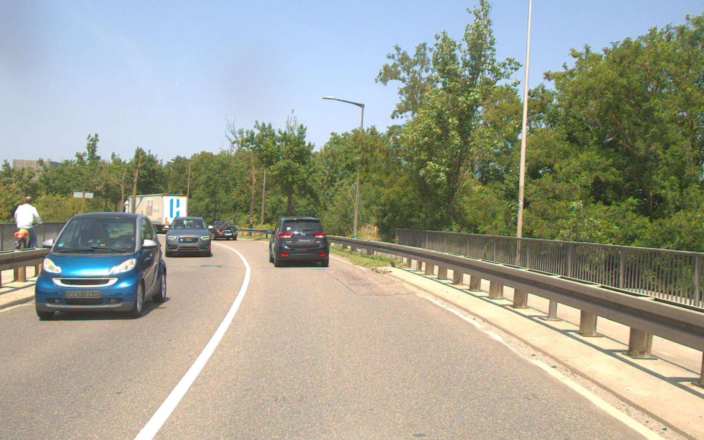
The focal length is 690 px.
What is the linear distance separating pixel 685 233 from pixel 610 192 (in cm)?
415

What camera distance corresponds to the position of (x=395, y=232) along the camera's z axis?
36.2 meters

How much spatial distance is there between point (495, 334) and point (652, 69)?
14.7 m

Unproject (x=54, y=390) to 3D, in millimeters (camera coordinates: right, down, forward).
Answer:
(-2639, 1438, 6145)

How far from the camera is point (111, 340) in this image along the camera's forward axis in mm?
8569

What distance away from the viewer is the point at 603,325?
9.26 m

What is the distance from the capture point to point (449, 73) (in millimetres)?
27445

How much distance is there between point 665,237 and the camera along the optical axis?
18.9 metres

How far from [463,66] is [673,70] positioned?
9.61 meters

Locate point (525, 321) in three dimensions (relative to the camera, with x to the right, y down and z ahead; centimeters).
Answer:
(246, 137, 967)

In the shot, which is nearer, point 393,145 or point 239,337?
point 239,337

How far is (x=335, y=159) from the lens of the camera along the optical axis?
6008 cm

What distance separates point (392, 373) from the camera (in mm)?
6779

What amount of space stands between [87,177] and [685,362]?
63554mm

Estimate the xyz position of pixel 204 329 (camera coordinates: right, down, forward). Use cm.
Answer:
(-199, 141, 933)

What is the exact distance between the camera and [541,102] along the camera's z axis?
2886 cm

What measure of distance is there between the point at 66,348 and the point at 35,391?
1986 millimetres

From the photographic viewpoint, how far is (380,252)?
24258 mm

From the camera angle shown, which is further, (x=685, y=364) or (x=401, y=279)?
(x=401, y=279)

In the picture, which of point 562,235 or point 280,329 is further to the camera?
point 562,235

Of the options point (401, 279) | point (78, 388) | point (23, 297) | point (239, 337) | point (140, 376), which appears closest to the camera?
point (78, 388)

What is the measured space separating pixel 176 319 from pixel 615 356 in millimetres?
6237

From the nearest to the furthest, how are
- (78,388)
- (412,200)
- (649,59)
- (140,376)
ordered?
(78,388) < (140,376) < (649,59) < (412,200)
